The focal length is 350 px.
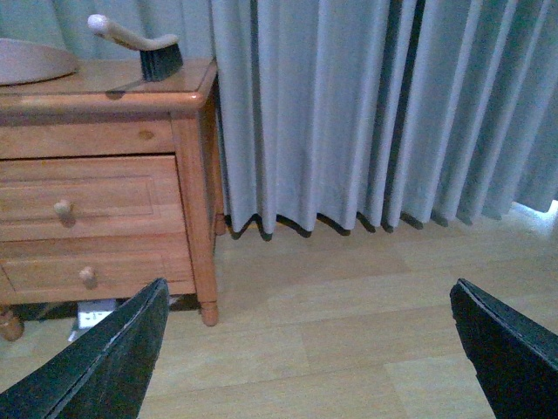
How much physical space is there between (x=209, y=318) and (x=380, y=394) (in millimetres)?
377

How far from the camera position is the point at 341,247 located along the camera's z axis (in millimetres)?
1055

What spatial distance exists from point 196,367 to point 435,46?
0.884 m

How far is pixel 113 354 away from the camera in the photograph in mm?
73

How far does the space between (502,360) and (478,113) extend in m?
0.949

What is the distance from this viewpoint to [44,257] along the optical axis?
2.029 feet

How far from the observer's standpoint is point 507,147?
0.952 meters

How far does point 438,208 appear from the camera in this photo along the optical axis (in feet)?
3.404

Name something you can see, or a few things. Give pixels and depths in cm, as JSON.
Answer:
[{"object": "brush", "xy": [139, 48], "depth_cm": 54.5}]

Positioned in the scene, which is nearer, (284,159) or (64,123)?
(64,123)

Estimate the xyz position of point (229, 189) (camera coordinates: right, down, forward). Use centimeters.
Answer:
(-12.8, -6.1, 90.2)

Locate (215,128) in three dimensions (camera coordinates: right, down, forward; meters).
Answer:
(-0.160, -0.214, 0.876)

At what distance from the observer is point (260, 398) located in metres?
0.644

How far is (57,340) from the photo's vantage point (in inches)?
29.37

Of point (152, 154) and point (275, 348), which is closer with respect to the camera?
point (152, 154)

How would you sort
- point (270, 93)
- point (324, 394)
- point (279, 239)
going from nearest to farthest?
point (324, 394), point (270, 93), point (279, 239)

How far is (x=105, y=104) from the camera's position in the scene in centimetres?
48.6

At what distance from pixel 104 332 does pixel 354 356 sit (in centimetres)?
73.2
